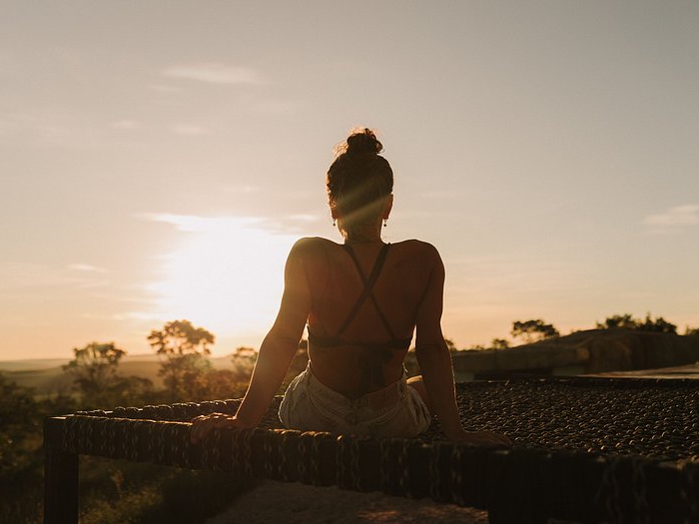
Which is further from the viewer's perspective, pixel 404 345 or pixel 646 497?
pixel 404 345

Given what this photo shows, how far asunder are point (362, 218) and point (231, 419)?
100cm

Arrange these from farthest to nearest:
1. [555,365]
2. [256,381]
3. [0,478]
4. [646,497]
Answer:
[0,478] > [555,365] > [256,381] > [646,497]

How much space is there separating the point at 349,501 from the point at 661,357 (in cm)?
566

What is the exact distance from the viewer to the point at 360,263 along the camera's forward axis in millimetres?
2910

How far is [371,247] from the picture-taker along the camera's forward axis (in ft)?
9.72

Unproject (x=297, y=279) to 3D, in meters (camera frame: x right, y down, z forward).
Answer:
(-0.22, 0.08, 2.86)

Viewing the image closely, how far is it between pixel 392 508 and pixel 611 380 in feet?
17.1

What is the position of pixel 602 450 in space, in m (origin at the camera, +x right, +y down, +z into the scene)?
(1.07, 0.80, 2.86)

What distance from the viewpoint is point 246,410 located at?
2.72 meters

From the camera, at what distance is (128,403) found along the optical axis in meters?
21.6

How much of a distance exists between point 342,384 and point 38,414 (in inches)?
955

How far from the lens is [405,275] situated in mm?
2937

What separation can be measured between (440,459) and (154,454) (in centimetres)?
136

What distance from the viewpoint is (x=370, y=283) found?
2.90 metres

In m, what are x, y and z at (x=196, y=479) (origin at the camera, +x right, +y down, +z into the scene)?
(-2.75, 3.91, 12.34)

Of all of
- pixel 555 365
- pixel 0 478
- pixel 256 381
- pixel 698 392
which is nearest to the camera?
pixel 256 381

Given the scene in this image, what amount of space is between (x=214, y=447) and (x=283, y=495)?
30.9 ft

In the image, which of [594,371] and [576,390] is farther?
[594,371]

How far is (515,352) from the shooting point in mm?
9521

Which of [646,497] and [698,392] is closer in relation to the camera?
[646,497]

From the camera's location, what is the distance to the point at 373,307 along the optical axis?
9.60 feet

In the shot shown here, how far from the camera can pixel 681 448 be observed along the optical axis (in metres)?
3.02
